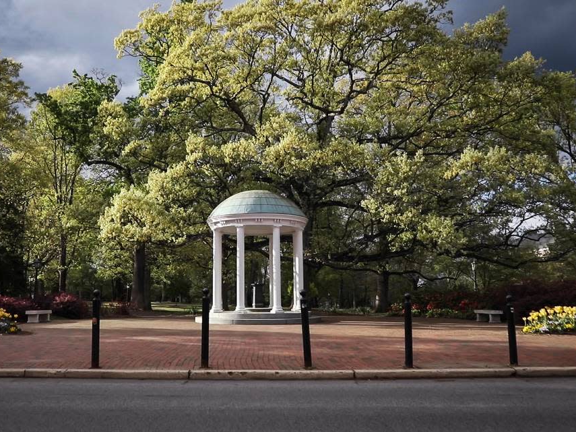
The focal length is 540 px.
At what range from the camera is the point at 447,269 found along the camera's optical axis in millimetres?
44914

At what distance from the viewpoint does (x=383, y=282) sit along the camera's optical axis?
128 ft

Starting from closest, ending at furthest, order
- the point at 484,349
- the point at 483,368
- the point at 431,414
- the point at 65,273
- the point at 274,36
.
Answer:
the point at 431,414
the point at 483,368
the point at 484,349
the point at 274,36
the point at 65,273

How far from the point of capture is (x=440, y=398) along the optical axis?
7.00m

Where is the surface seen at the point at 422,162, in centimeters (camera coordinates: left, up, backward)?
(-535, 213, -2208)

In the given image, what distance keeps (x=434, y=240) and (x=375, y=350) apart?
11.4 m

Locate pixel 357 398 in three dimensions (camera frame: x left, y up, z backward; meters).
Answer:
(-0.88, -2.32, -6.95)

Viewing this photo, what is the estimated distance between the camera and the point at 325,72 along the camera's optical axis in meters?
24.4

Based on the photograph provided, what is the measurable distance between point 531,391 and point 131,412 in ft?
17.4

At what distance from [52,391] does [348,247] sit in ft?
69.1

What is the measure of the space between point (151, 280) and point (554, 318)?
47.9 meters

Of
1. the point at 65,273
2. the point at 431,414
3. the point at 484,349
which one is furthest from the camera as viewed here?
the point at 65,273

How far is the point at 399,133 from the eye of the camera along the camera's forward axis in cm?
2675

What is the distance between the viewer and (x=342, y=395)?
7.18 metres

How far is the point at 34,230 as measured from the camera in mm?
33353

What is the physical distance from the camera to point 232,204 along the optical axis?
21643mm

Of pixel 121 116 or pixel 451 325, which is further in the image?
pixel 121 116

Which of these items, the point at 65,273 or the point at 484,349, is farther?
the point at 65,273

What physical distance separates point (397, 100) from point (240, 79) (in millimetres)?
12370

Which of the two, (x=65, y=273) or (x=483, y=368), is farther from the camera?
(x=65, y=273)

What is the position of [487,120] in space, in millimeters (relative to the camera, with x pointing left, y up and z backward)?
(-9195, 4392, -25660)

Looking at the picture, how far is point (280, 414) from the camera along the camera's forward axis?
19.8 feet

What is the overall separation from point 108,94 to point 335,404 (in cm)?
2947
